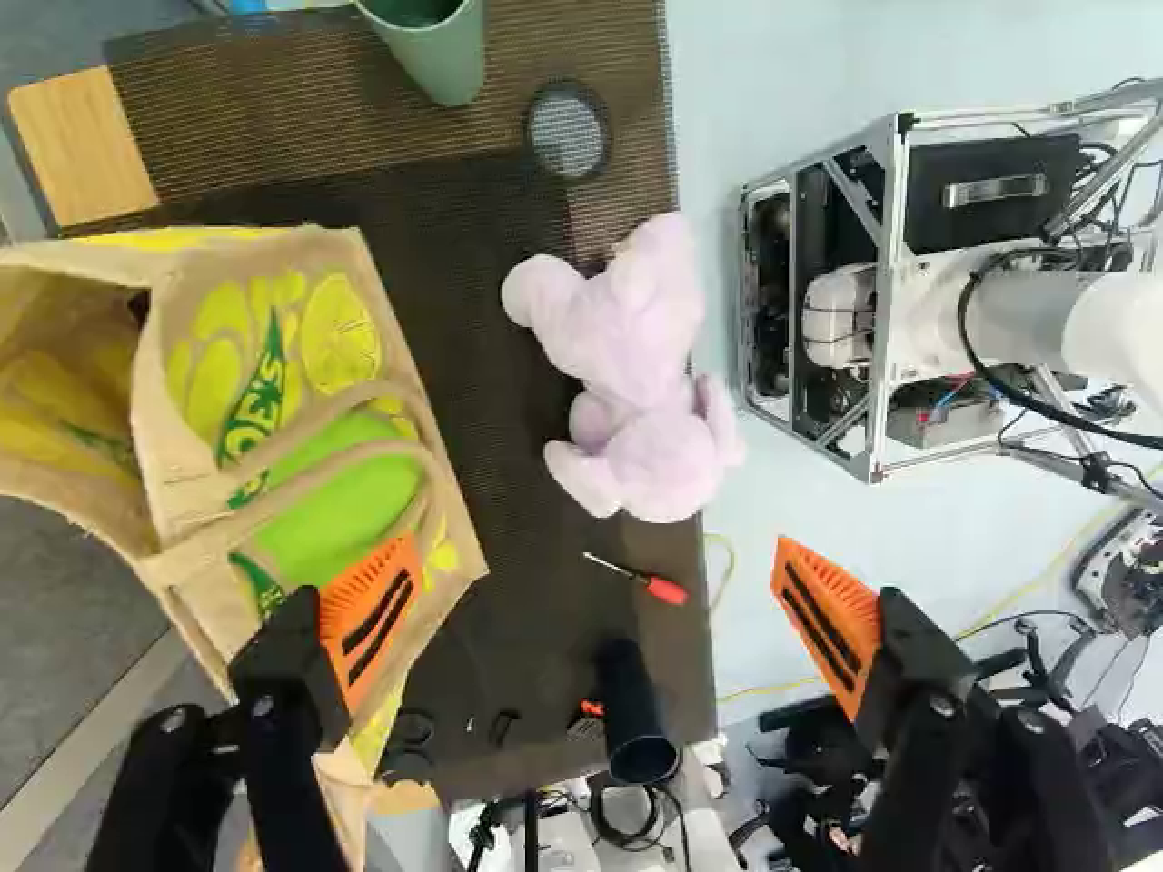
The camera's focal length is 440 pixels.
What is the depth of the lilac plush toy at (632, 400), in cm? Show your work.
Physical size ≈ 23.0 cm
Edges: (598, 275), (666, 523)
Size in the image = √((666 − 598)² + (523 − 275)²) = 257 px
Distance = focal length × physical size ÷ size in the image = 440 × 23.0 ÷ 257 = 39.4 cm
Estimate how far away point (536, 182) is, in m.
0.45
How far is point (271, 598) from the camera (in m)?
0.33
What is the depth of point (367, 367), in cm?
43.1
